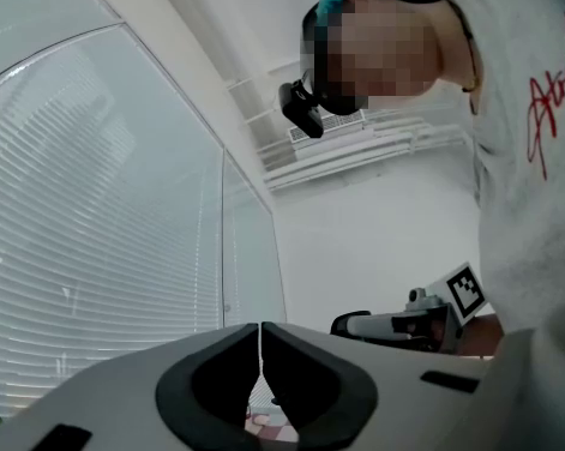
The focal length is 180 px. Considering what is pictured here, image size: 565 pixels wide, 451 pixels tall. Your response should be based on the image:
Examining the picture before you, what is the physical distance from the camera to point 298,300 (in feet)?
5.967

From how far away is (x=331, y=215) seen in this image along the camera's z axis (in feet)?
7.533

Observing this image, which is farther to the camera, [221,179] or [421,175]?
[421,175]

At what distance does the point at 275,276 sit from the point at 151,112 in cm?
156.3

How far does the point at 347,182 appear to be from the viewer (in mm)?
2502

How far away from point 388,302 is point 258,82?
271.9cm

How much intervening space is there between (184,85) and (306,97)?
3.846ft

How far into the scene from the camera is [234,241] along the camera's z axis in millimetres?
1106

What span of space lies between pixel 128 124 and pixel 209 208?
21.94 inches

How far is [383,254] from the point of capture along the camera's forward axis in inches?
73.92

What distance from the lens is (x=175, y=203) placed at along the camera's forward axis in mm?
687

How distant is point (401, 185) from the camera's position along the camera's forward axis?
2245 millimetres

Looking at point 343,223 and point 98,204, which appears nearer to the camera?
point 98,204

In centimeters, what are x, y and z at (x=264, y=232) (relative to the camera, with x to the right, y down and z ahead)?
(-17.4, 6.3, 174.7)

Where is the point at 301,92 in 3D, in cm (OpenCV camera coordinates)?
(3.7, -22.8, 27.8)

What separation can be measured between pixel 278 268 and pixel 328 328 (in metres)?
0.795

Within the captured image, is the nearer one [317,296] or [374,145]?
[317,296]

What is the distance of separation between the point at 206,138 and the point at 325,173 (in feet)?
5.363

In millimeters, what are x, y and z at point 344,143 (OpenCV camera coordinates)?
(760, -992, 2077)

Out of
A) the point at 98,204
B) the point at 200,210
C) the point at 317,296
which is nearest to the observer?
the point at 98,204

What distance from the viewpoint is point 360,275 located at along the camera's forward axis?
1.831 metres

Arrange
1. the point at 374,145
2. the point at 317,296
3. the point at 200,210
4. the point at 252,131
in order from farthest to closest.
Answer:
the point at 252,131 → the point at 374,145 → the point at 317,296 → the point at 200,210

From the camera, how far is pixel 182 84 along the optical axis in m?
0.919
